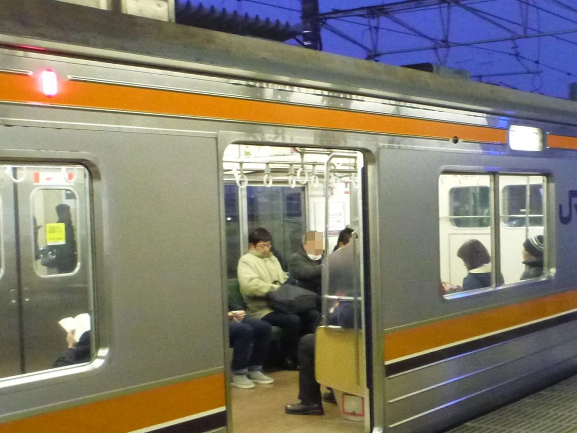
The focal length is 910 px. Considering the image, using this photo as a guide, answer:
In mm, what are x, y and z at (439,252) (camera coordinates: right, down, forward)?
(966, 226, 5789)

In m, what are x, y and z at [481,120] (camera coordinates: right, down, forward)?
(1.33, -0.67, 6.26)

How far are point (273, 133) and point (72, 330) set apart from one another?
1.44 metres

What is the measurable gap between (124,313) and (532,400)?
3920 mm

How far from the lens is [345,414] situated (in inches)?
234

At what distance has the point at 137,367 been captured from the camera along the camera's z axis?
395 centimetres

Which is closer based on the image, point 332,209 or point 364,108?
point 364,108

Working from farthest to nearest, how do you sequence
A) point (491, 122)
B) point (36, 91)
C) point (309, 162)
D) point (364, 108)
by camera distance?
point (309, 162) → point (491, 122) → point (364, 108) → point (36, 91)

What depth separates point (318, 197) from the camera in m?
9.49

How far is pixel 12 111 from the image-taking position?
3571mm

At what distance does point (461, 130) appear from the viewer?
238 inches

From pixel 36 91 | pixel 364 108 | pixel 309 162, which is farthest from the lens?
pixel 309 162

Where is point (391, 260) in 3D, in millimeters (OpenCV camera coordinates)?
(617, 261, 5416)

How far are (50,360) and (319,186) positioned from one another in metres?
5.87

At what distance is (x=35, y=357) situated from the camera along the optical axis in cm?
367

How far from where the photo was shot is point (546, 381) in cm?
713

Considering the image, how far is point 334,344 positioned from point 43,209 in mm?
2583

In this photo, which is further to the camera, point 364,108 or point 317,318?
point 317,318

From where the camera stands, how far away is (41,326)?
3703mm

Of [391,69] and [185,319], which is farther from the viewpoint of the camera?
[391,69]

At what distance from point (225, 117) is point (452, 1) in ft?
37.4

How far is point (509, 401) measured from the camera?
261 inches

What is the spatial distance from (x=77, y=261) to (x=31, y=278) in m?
0.20
